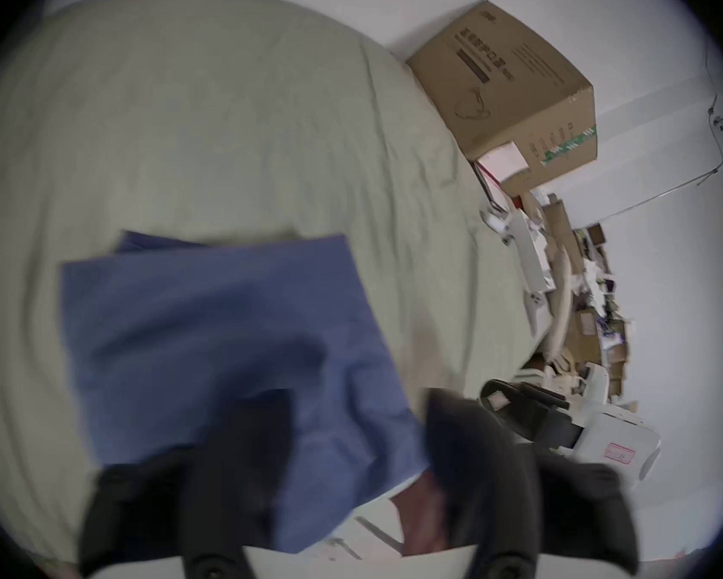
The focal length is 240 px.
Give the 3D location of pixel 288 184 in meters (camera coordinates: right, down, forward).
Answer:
(-0.071, -0.102, 0.216)

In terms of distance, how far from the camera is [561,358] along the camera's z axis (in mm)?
1030

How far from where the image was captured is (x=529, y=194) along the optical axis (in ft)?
3.584

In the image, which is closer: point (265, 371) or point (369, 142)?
point (265, 371)

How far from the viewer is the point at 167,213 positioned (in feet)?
0.461

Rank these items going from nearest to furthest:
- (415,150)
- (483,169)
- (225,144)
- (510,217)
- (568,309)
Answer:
(225,144), (415,150), (510,217), (483,169), (568,309)

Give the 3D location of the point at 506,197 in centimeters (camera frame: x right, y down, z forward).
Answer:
(62.1, -39.2, 87.6)

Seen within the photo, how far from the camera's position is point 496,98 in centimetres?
52.2

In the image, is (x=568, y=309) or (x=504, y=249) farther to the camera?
(x=568, y=309)

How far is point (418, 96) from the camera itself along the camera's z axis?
586 mm

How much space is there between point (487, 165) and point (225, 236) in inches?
32.82

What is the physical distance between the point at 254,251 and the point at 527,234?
32.16 inches

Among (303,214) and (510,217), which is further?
(510,217)

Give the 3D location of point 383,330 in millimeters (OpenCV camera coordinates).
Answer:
(22, 41, 239)

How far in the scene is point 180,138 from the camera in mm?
153

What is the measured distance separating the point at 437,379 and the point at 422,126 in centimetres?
54.9

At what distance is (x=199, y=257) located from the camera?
0.141 meters

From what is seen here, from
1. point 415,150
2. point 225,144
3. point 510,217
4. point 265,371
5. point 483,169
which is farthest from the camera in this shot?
point 483,169

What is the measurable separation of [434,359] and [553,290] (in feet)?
2.621

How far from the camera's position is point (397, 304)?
0.861 ft

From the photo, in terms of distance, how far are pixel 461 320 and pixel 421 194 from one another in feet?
0.683

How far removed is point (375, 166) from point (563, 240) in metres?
1.603

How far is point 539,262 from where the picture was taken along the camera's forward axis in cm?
64.5
